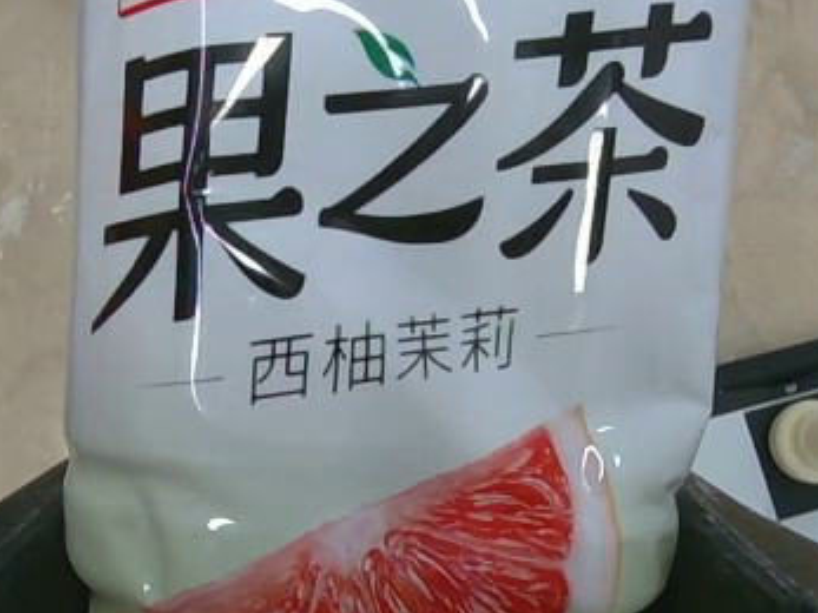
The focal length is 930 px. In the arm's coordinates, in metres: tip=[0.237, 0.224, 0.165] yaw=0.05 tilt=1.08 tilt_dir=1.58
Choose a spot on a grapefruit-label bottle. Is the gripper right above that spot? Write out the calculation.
Grapefruit-label bottle: at (416, 17)
Spot straight below the gripper: (370, 460)
Offset right in the image ≈ 0.000 m
Offset up in the image ≈ 0.037 m
Image right, in the arm's axes = (cos(yaw), sin(yaw)) = (cos(0.05), sin(0.05)) = (0.999, 0.050)
Image up, in the arm's axes = (-sin(yaw), cos(yaw)) = (-0.050, 0.999)
Move = offset right · image right + offset up · image up = 0.000 · (0.999, 0.050) + 0.037 · (-0.050, 0.999) = (-0.002, 0.037) m
Target = tip + move = (0.237, 0.224) + (-0.002, 0.037) = (0.235, 0.261) m
Distance to move = √((-0.002)² + 0.037²) = 0.037 m
Lined up (within 0.02 m)? 0.037 ≥ 0.02, so no
